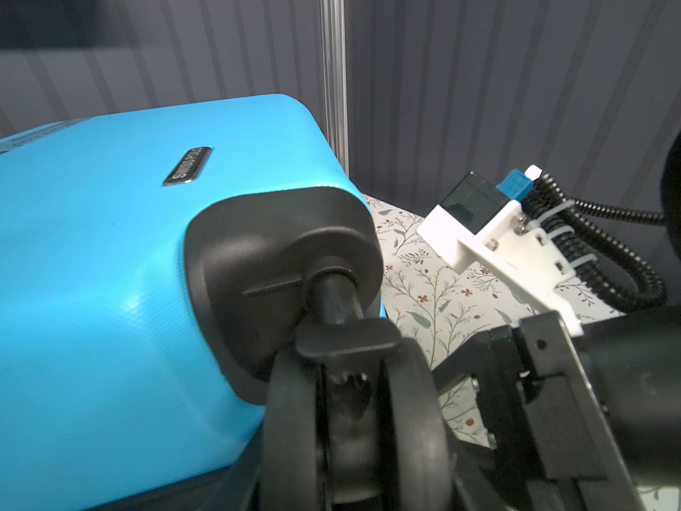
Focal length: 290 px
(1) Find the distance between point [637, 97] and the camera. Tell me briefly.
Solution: That's 13.0 in.
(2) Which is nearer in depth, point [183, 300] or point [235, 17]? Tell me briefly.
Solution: Point [183, 300] is closer to the camera.
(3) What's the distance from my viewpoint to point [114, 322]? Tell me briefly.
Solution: Estimated at 3.3 in.
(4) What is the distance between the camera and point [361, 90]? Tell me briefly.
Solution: Close to 24.6 in.
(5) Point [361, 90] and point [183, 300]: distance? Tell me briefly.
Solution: Just about 25.4 in.
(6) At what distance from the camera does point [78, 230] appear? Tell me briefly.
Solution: Approximately 4.1 in.
